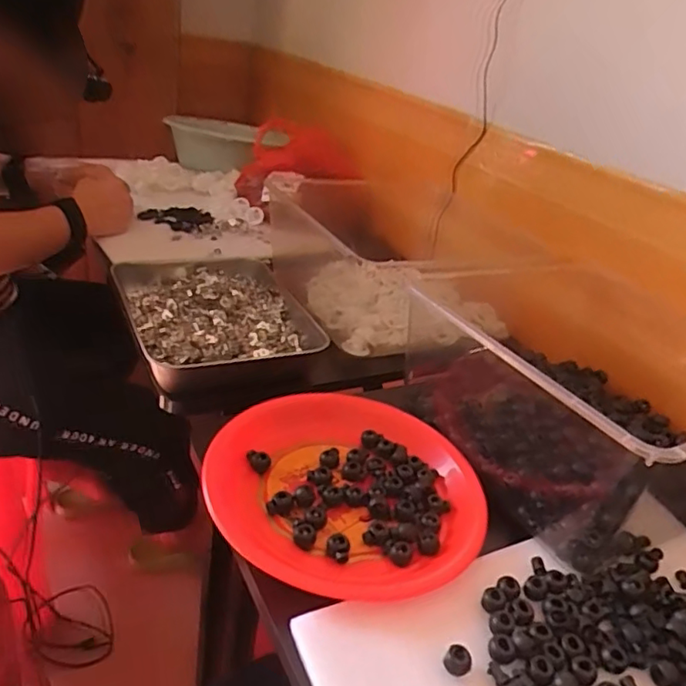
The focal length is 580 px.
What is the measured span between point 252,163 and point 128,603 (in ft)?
3.065

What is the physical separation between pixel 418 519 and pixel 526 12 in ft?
2.342

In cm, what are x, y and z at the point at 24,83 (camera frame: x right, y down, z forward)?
(-48.7, -39.7, 89.2)

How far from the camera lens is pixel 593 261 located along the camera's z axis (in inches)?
26.44

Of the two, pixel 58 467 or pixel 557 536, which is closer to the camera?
pixel 557 536

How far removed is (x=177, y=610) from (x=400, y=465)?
93.7 cm

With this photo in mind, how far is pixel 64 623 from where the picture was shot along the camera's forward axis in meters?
1.035

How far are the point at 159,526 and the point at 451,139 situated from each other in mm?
868

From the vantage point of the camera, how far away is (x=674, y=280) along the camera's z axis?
0.619 metres

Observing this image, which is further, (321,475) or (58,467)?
(58,467)

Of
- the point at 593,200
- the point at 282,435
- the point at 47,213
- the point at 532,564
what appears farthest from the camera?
the point at 47,213

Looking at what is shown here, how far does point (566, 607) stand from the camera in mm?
413

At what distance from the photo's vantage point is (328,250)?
3.106 feet

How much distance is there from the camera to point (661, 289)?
63.6 cm

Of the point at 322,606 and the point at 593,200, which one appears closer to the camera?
the point at 322,606

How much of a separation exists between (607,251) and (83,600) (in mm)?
1045

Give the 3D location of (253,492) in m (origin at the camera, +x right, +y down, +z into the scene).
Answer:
(-0.075, 0.125, 0.489)

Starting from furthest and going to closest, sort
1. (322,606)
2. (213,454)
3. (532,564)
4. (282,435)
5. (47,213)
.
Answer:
(47,213)
(282,435)
(213,454)
(532,564)
(322,606)

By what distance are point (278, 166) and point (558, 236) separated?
519 millimetres

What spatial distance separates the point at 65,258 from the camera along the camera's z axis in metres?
0.806

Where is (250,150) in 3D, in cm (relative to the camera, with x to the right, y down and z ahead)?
(-16.7, -34.9, 105.6)

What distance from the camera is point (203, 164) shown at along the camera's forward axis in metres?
1.200

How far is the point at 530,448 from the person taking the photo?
535 millimetres
